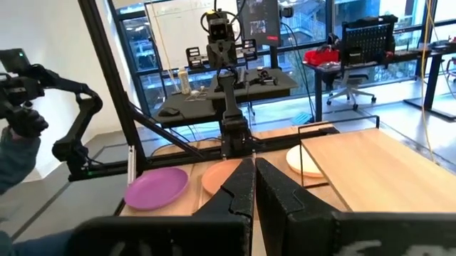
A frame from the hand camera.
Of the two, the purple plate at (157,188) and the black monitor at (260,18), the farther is the black monitor.
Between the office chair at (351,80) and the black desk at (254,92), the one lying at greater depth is the office chair.
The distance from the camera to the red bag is 97.8 inches.
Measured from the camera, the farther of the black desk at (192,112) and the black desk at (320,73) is the black desk at (320,73).
